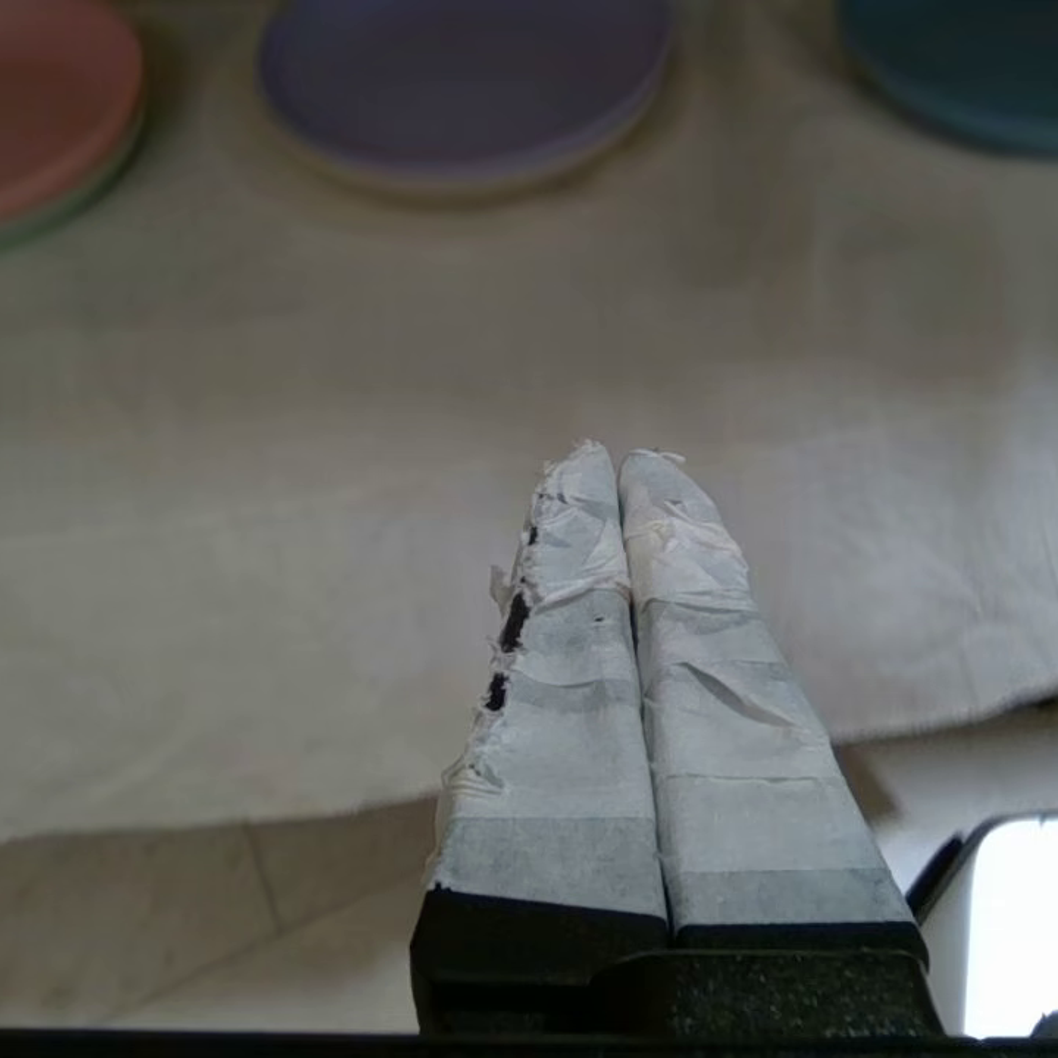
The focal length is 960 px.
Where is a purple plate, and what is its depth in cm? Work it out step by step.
Pixel: (434, 90)
Edges: (263, 92), (654, 92)
Size in pixels = 654 - 263 = 391 px
Physical size ≈ 17.0 cm
Depth = focal length · physical size / size in pixels = 960 · 17.0 / 391 = 41.7 cm
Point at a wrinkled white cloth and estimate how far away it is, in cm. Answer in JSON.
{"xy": [113, 468], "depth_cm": 38.7}
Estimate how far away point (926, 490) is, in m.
0.415
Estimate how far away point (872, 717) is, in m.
0.450
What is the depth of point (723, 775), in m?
0.086
